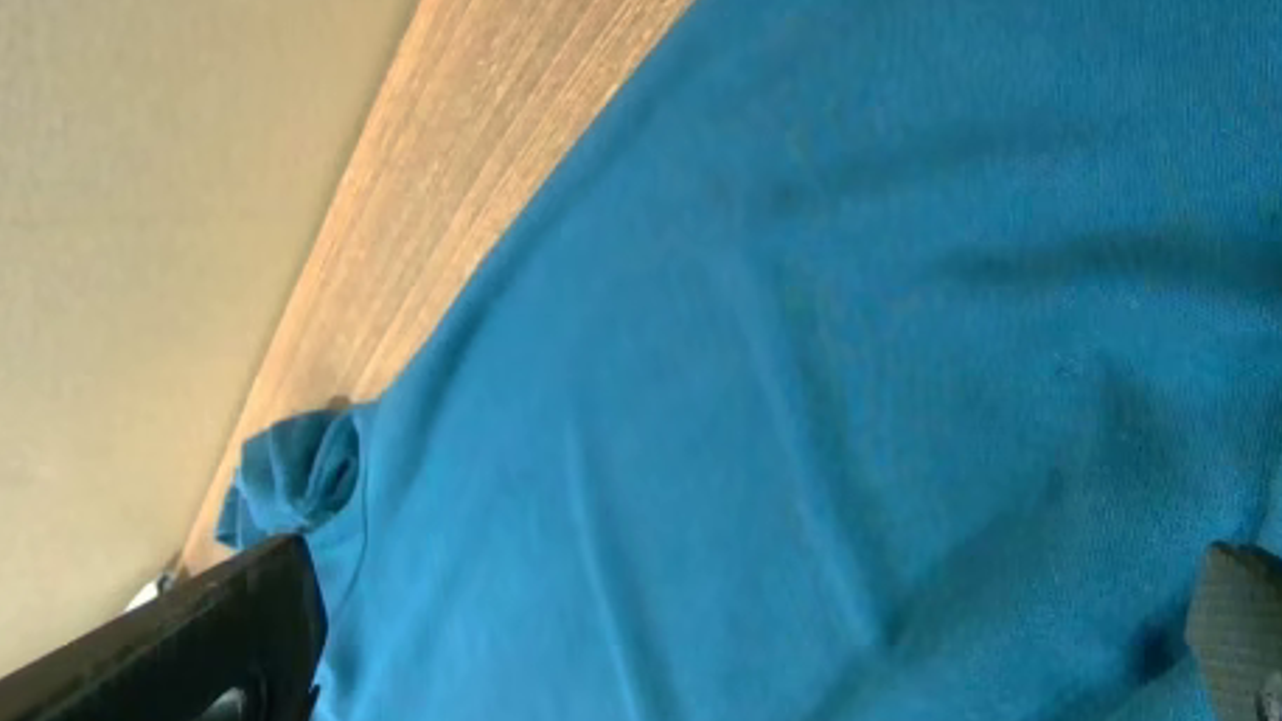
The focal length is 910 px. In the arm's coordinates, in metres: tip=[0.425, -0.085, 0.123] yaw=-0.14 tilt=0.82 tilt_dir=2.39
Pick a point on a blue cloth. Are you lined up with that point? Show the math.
Blue cloth: at (1095, 242)
Spot straight below the gripper: (1187, 418)
Error right in the picture ≈ -0.020 m
Error up in the picture ≈ 0.037 m
Picture right, in the arm's axes = (cos(yaw), sin(yaw)) = (cos(-0.14), sin(-0.14)) = (0.990, -0.140)
Picture up, in the arm's axes = (-sin(yaw), cos(yaw)) = (0.140, 0.990)
Move = error right × picture right + error up × picture up = -0.020 × (0.990, -0.140) + 0.037 × (0.140, 0.990) = (-0.015, 0.039) m
Goal = tip + move = (0.425, -0.085) + (-0.015, 0.039) = (0.410, -0.046) m
Distance to move = √((-0.015)² + 0.039²) = 0.042 m
Lined up (within 0.02 m)? 0.042 ≥ 0.02, so no
